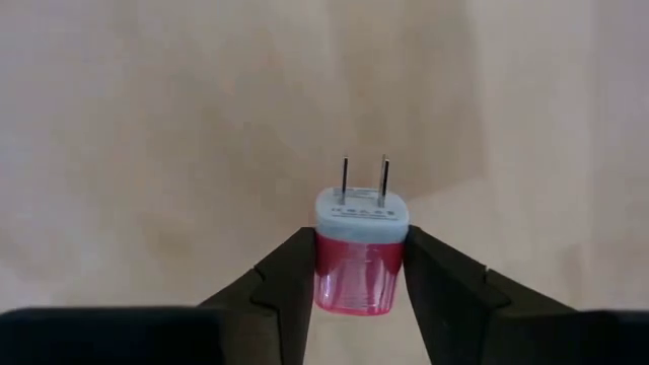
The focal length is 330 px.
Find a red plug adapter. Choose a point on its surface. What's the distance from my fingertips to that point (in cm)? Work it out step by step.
Where the fingertips would meet: pixel (358, 242), depth ≈ 10.9 cm
Red plug adapter: pixel (361, 214), depth ≈ 9.8 cm
Ahead = object depth − fingertip depth = 9.8 − 10.9 = -1.1 cm
Right of the fingertips ≈ 0.0 cm
Down from the fingertips ≈ -1.0 cm
Distance = √(ahead² + right² + down²) = √((-1.1)² + 0.0² + (-1.0)²) = 1.5 cm
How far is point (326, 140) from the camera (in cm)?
12.3
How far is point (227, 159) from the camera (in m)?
0.12
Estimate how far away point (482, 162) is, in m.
0.14
